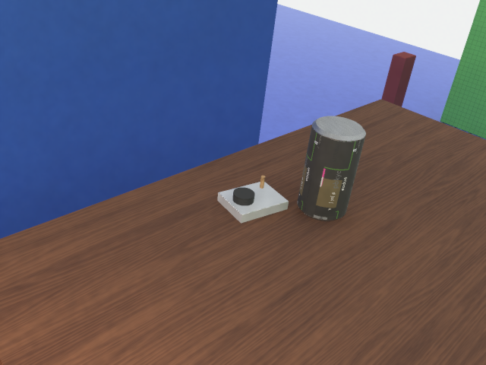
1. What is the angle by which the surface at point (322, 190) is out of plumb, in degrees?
0 deg
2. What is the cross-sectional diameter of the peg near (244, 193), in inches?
1.1 inches
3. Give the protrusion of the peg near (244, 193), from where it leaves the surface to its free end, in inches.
0.4 inches
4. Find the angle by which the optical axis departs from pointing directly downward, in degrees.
59 deg
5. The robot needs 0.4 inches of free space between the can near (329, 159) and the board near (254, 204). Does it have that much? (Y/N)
Y
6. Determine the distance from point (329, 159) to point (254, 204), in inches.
4.4 inches
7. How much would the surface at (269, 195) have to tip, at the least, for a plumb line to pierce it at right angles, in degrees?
0 deg
